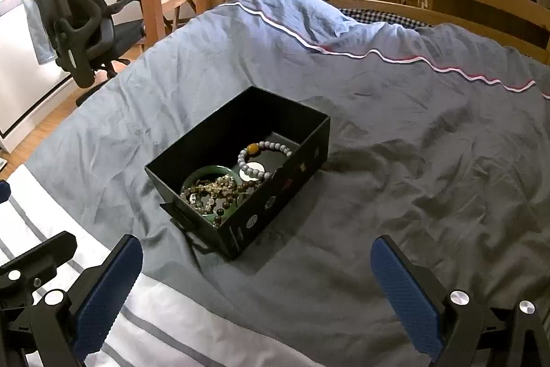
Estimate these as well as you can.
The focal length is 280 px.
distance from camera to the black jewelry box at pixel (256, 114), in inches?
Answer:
14.7in.
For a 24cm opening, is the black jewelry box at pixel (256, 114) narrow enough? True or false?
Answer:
True.
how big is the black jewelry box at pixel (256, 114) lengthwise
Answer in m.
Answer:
0.191m.
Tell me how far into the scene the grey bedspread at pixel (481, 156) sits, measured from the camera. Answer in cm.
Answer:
27.8cm.
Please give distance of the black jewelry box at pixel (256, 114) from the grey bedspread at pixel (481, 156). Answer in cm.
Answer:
30.9cm.
